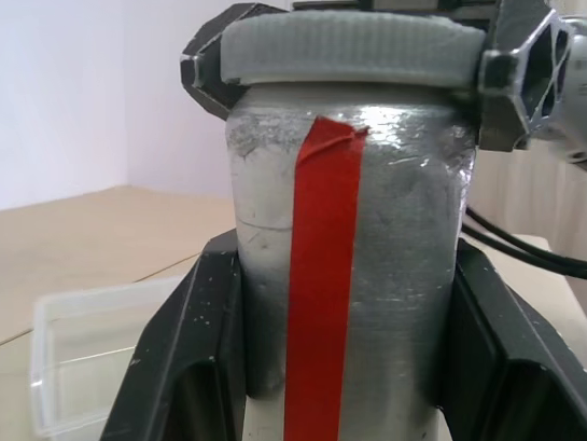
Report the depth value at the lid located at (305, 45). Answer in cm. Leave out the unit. 6.0
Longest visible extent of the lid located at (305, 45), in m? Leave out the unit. 0.039
